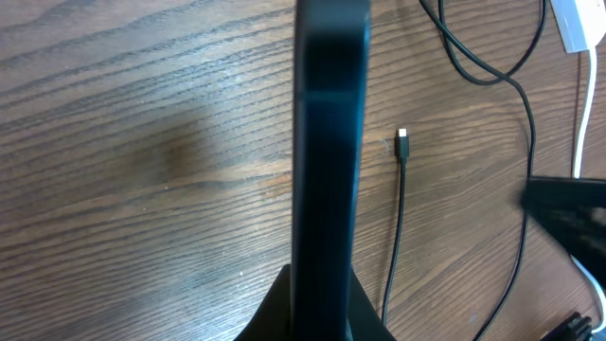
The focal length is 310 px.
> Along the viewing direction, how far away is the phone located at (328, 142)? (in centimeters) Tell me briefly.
From the lens, the phone located at (328, 142) is about 4.7 cm away.
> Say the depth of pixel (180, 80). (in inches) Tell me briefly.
Seen from the camera, pixel (180, 80) lies at a depth of 8.2 in.
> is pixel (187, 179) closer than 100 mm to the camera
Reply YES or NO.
NO.
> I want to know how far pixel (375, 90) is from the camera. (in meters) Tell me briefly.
Along the camera's viewing axis, pixel (375, 90) is 0.278 m out.
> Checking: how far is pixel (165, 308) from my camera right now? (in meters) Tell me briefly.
Pixel (165, 308) has a depth from the camera of 0.219 m.
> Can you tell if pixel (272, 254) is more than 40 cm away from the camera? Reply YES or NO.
NO.
